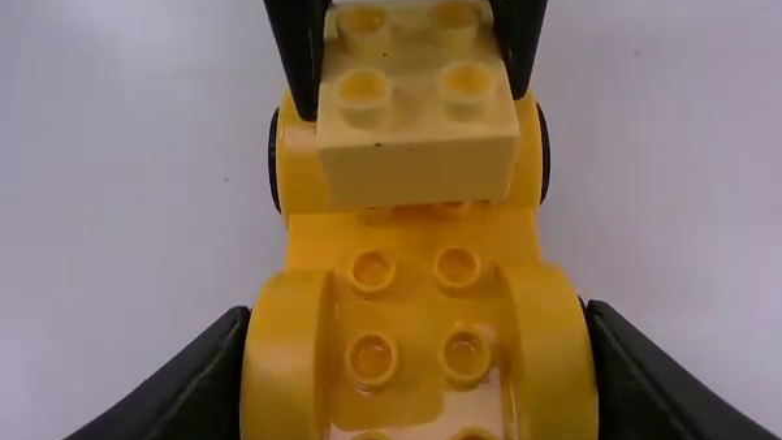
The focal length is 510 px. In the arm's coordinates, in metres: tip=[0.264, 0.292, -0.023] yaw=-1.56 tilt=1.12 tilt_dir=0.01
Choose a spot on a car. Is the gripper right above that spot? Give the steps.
Car: pixel (417, 314)
Going straight down, the gripper lands at: (421, 335)
Offset right in the picture ≈ -0.001 m
Offset up in the picture ≈ 0.003 m
Picture right, in the arm's axes = (cos(yaw), sin(yaw)) = (cos(-1.56), sin(-1.56)) = (0.011, -1.000)
Picture up, in the arm's axes = (-sin(yaw), cos(yaw)) = (1.000, 0.011)
Move = offset right · picture right + offset up · picture up = -0.001 · (0.011, -1.000) + 0.003 · (1.000, 0.011) = (0.003, 0.001) m
New position = tip + move = (0.264, 0.292) + (0.003, 0.001) = (0.267, 0.293) m
Length of the move = √(0.003² + 0.001²) = 0.003 m
Lined up (within 0.02 m)? 0.003 < 0.02, so yes
